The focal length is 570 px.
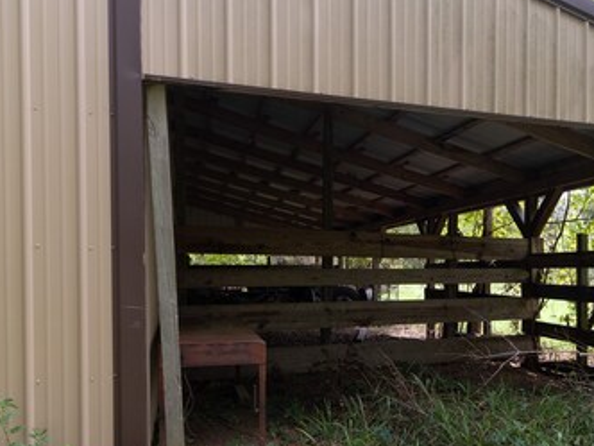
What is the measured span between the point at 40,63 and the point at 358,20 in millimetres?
1731

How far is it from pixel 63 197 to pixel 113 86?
61cm

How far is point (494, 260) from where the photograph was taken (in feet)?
23.9

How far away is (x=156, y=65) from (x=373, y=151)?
15.1ft

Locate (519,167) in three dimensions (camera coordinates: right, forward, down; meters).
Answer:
(2.77, 6.79, -0.69)

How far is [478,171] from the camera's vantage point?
23.8 feet

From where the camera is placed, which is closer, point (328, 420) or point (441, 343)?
point (328, 420)

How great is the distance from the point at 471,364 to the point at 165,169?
481cm

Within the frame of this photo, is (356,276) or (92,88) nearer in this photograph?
(92,88)

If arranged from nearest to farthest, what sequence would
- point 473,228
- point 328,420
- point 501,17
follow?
point 501,17 < point 328,420 < point 473,228

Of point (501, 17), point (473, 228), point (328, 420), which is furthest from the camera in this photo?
point (473, 228)

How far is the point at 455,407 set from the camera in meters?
4.20

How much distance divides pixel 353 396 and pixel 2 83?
3.76m

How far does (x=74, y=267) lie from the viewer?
120 inches

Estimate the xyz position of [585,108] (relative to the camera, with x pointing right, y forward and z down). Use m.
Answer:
(2.06, 3.84, -0.82)

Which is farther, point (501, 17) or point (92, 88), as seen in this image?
point (501, 17)

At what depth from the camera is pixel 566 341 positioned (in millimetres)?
6727

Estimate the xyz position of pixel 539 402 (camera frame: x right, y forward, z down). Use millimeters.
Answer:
(1964, 4356, 1449)

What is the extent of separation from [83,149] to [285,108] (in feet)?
12.3

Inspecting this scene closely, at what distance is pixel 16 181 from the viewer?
9.80 feet

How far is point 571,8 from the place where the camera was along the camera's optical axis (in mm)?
3818

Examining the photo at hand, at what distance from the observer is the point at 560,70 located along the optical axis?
3.81 m

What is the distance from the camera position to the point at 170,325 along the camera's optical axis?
3.34 metres
